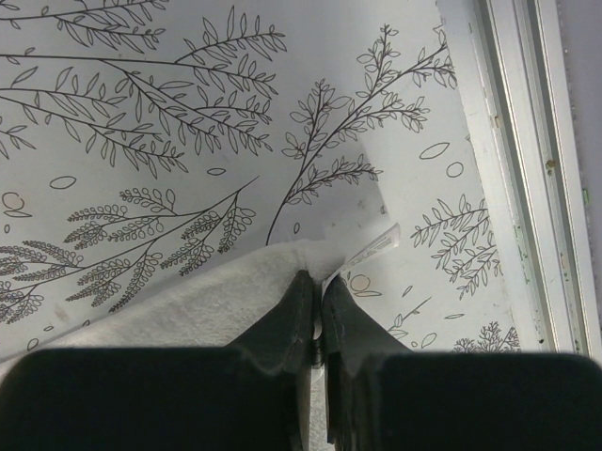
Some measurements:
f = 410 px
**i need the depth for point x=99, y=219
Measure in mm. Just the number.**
136

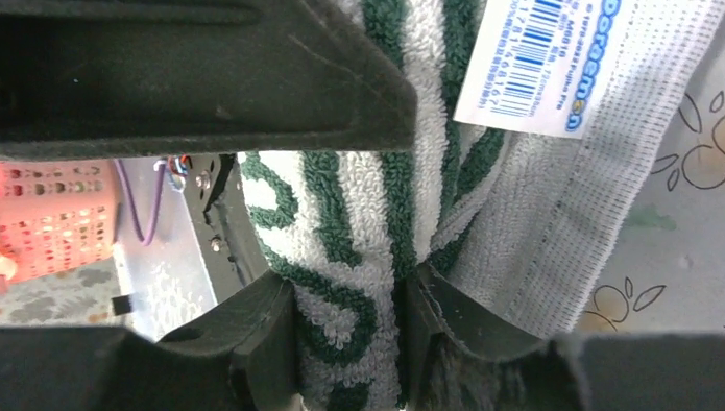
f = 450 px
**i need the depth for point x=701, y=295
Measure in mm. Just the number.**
105

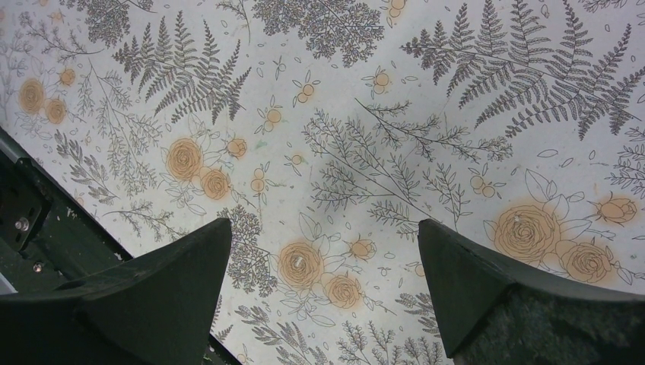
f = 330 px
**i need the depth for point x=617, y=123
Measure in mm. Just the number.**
216

